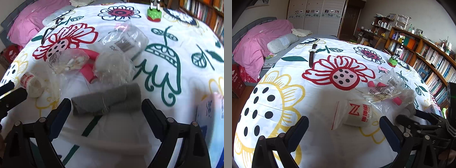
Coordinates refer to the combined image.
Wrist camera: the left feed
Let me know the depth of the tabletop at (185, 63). Roughly 13.8 centimeters.
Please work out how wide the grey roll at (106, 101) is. It's about 2.8 centimeters across.
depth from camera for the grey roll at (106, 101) It's 10.5 centimeters away.
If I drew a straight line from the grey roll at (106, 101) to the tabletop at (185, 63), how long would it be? It comes to 16.0 centimeters.
